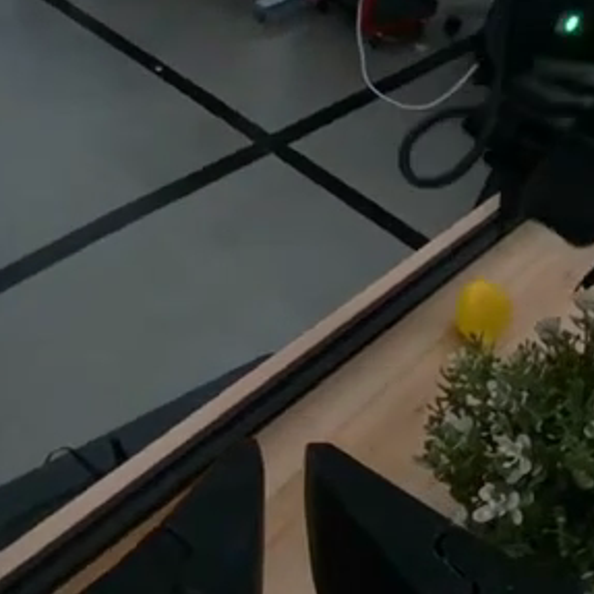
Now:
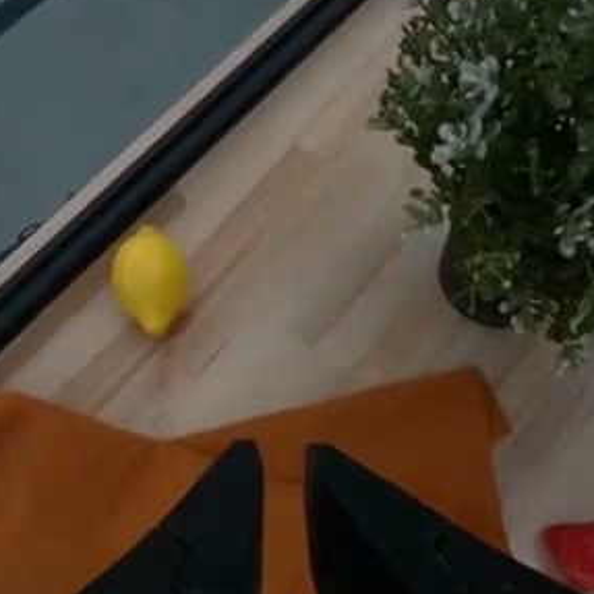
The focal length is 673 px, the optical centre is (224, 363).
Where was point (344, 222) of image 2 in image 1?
hidden
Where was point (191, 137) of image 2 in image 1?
[242, 422]
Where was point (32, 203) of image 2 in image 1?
[57, 413]
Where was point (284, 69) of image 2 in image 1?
[328, 369]
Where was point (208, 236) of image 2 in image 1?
hidden
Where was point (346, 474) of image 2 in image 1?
on the gripper
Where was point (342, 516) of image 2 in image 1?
on the gripper
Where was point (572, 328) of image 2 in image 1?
out of view
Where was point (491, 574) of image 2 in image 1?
on the gripper
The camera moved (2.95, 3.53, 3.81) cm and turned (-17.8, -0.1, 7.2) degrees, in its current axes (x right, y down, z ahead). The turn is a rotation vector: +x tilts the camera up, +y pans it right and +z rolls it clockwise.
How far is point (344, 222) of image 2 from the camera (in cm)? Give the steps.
Match in image 1: hidden, so can't triangulate
Estimated depth ≈ 40.9 cm
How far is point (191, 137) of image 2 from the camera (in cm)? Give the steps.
Match in image 1: (242, 422)
Lens distortion: small
Corrected for the turn = (242, 422) rotated by (17.8, 0.1, -7.2) degrees = (238, 208)
Shift in y = 208 − 137 = 71 px
Pixels from centre = 208 − 363 = -155 px
Depth = (focal length × move down − pixels from centre × move ahead) ÷ shift = (673 × 3.53 − (-155) × 3.81) ÷ 71 = (2375.69 − (-590.55)) ÷ 71 = 2966.24 ÷ 71 = 41.8 cm
